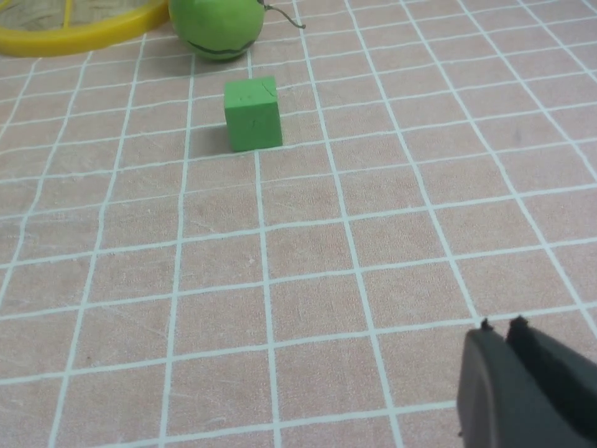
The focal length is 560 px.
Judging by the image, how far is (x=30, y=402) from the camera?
0.254 metres

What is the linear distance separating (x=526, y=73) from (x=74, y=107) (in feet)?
1.128

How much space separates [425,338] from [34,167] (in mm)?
291

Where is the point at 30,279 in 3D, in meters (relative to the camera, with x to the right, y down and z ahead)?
(-0.150, 0.031, 0.312)

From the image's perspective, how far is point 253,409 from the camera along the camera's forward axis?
0.242 meters

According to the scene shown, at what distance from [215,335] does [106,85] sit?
285mm

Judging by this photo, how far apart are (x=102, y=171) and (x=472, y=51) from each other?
293mm

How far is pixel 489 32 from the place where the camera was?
46.7 cm

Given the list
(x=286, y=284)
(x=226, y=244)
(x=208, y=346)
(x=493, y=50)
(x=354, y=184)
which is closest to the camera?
(x=208, y=346)

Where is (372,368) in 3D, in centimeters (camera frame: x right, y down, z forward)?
(3.3, 6.4, 25.1)

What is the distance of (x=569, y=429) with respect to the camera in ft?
0.269

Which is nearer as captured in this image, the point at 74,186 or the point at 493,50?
the point at 74,186

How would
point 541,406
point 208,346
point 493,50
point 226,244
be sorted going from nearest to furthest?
point 541,406, point 208,346, point 226,244, point 493,50

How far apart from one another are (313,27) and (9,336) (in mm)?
363

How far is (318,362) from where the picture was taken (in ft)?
0.840

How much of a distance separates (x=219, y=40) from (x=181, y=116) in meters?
0.071

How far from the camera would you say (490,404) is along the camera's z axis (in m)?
0.087

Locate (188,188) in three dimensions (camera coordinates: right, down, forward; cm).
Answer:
(-7.0, -2.2, 35.8)

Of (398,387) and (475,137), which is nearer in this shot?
(398,387)

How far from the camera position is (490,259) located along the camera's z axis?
0.292m

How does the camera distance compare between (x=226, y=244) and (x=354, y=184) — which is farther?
(x=354, y=184)

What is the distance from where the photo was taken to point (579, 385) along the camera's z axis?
0.089 m

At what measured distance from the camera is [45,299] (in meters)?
0.299
